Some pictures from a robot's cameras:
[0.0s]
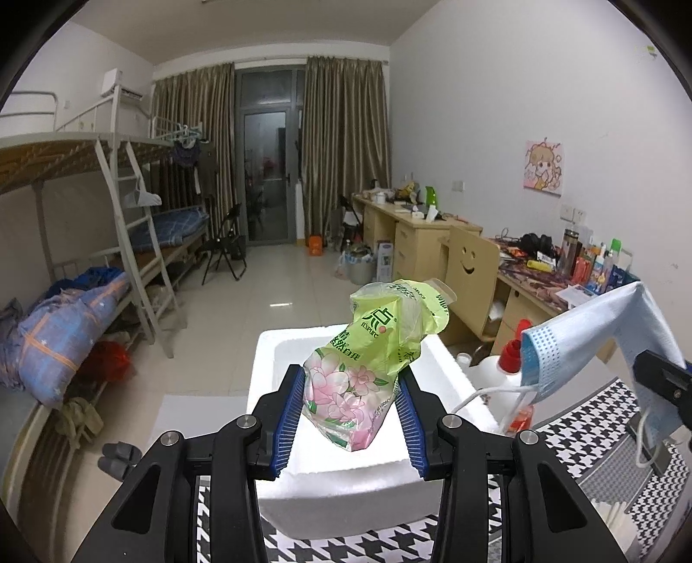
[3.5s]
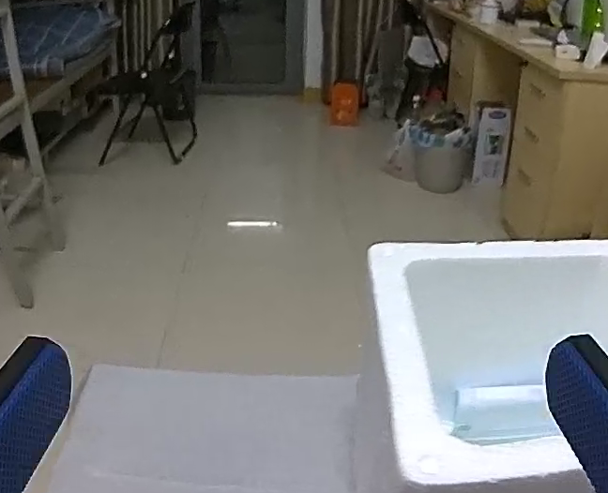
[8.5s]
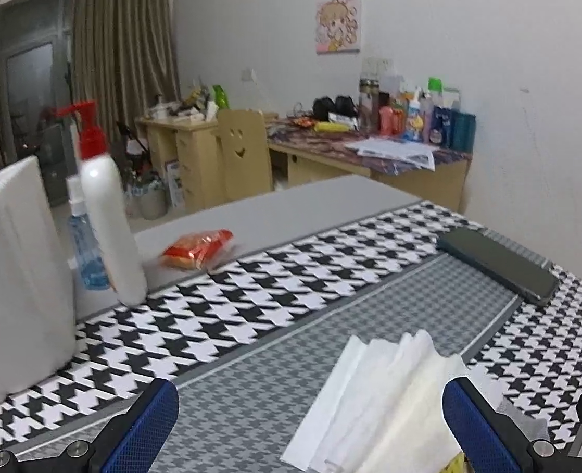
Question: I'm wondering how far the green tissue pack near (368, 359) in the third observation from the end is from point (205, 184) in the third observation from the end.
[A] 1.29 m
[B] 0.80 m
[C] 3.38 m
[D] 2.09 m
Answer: C

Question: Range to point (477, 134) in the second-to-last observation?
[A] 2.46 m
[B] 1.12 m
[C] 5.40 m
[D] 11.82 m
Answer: A

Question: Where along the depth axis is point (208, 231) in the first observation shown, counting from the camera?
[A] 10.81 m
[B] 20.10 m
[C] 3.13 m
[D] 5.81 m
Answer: C

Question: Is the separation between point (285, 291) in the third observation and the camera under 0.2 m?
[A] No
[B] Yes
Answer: A

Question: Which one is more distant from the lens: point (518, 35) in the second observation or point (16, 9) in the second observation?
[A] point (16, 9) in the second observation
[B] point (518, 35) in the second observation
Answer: A

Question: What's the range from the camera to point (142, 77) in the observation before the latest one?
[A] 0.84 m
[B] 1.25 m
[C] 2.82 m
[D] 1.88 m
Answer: C

